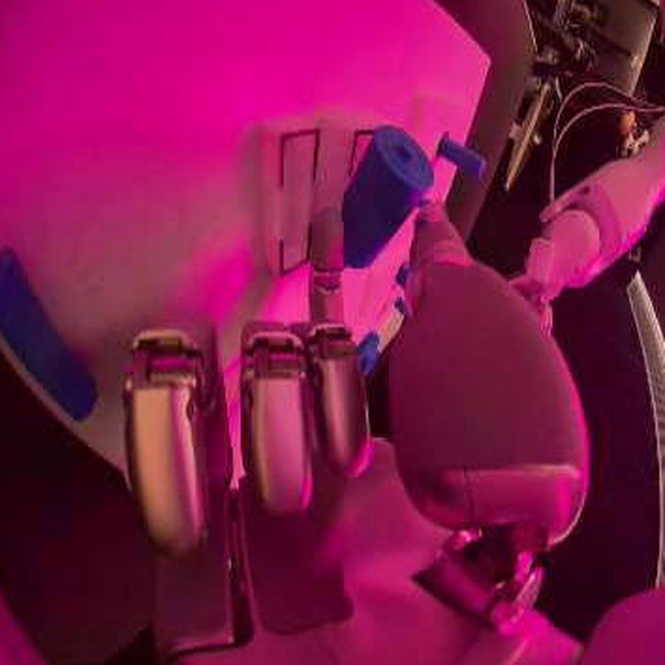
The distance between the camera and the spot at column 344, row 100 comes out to 3.9 inches.
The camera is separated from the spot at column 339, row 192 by 4.4 inches.
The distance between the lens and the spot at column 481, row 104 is 8.6 inches.
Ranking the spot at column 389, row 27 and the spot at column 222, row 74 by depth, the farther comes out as the spot at column 389, row 27.
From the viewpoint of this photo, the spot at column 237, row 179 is 3.4 inches away.
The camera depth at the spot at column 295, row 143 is 3.3 inches.
